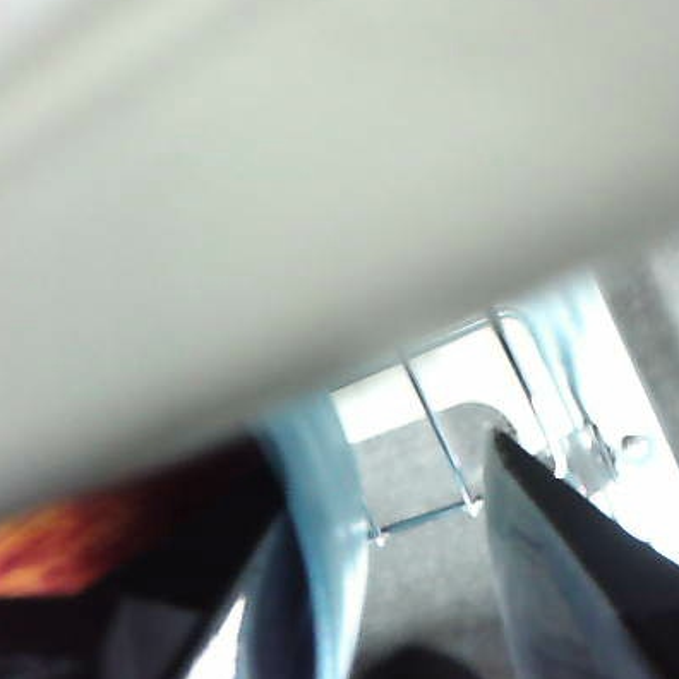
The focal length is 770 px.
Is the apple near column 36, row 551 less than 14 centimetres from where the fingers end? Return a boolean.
true
